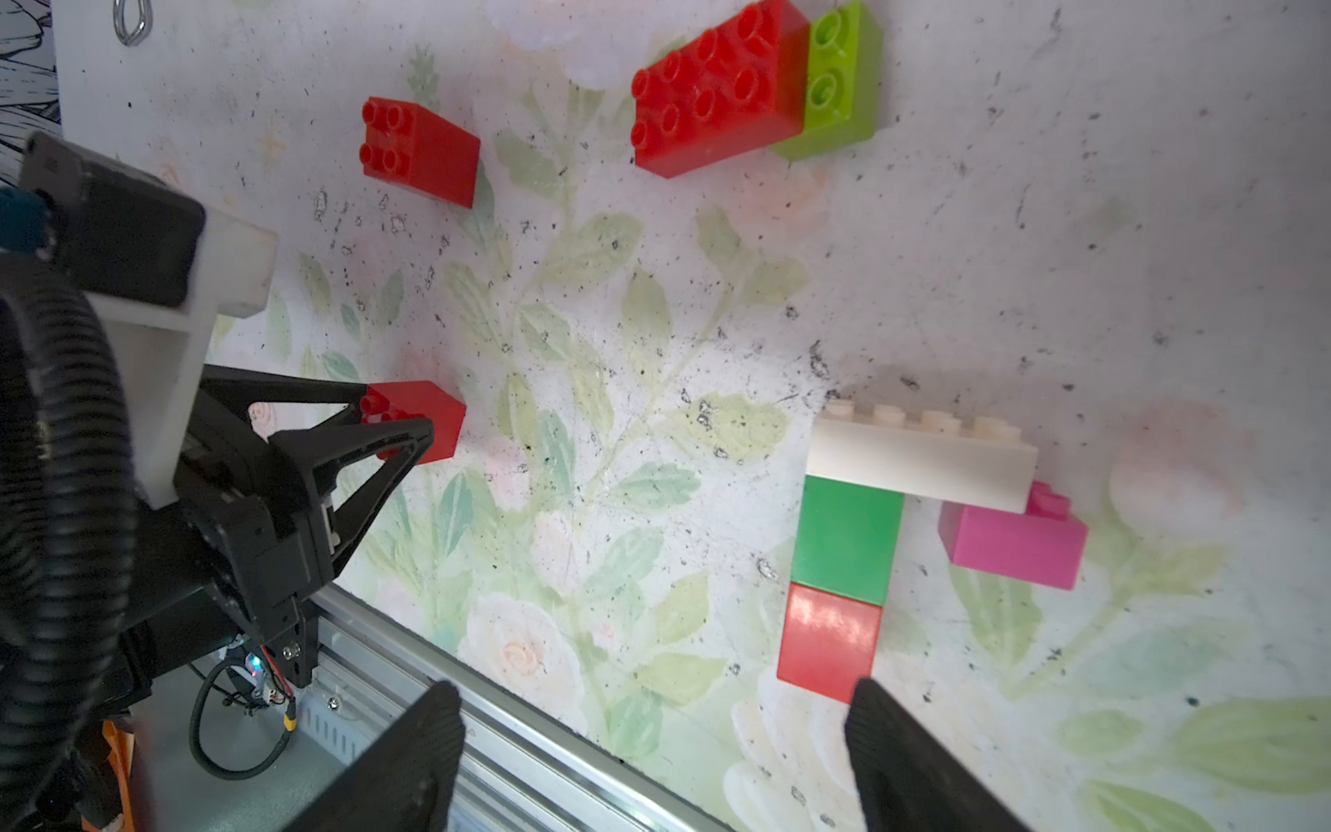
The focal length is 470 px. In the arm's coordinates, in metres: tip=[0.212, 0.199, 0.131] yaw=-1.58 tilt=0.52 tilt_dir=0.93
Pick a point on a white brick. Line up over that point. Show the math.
White brick: at (922, 461)
Spot straight below the gripper: (772, 515)
Error right in the image ~ 0.052 m
Error up in the image ~ 0.033 m
Image right, in the arm's axes = (cos(yaw), sin(yaw)) = (cos(-1.58), sin(-1.58)) = (-0.009, -1.000)
Image up, in the arm's axes = (-sin(yaw), cos(yaw)) = (1.000, -0.009)
Move = error right * image right + error up * image up = 0.052 * (-0.009, -1.000) + 0.033 * (1.000, -0.009) = (0.033, -0.052) m
New position = tip + move = (0.212, 0.199) + (0.033, -0.052) = (0.245, 0.147) m
Length of the move = sqrt(0.033**2 + (-0.052)**2) = 0.062 m
Lined up to begin with (within 0.02 m)? 0.062 >= 0.02, so no
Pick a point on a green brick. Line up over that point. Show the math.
Green brick: at (846, 539)
Spot straight below the gripper: (772, 515)
Error right in the image ~ 0.031 m
Error up in the image ~ 0.006 m (as if seen from straight overhead; perspective puts the point's pixel below the landing spot)
Image right, in the arm's axes = (cos(yaw), sin(yaw)) = (cos(-1.58), sin(-1.58)) = (-0.009, -1.000)
Image up, in the arm's axes = (-sin(yaw), cos(yaw)) = (1.000, -0.009)
Move = error right * image right + error up * image up = 0.031 * (-0.009, -1.000) + 0.006 * (1.000, -0.009) = (0.006, -0.031) m
New position = tip + move = (0.212, 0.199) + (0.006, -0.031) = (0.218, 0.168) m
Length of the move = sqrt(0.006**2 + (-0.031)**2) = 0.032 m
Lined up to begin with (within 0.02 m)? 0.032 >= 0.02, so no
